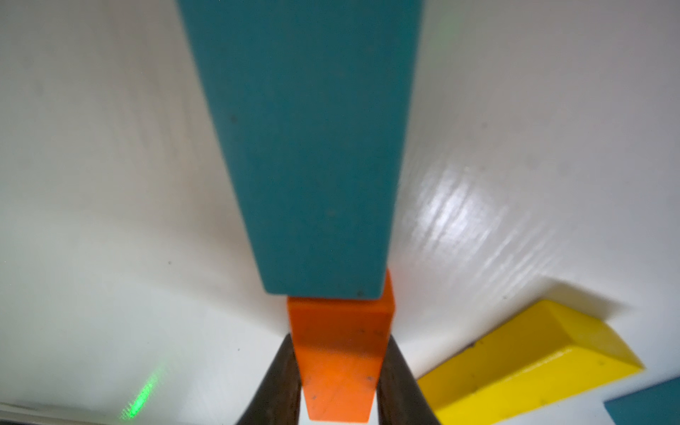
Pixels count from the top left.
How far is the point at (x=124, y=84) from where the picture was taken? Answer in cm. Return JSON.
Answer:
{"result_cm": 4.7}
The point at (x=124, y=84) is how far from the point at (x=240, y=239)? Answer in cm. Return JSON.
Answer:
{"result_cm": 4.1}
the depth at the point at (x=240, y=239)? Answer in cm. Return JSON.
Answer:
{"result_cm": 6.9}
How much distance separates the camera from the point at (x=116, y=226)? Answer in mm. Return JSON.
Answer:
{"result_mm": 68}
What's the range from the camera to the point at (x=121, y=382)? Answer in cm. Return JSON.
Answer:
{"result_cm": 14.1}
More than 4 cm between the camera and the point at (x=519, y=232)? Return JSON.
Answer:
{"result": true}
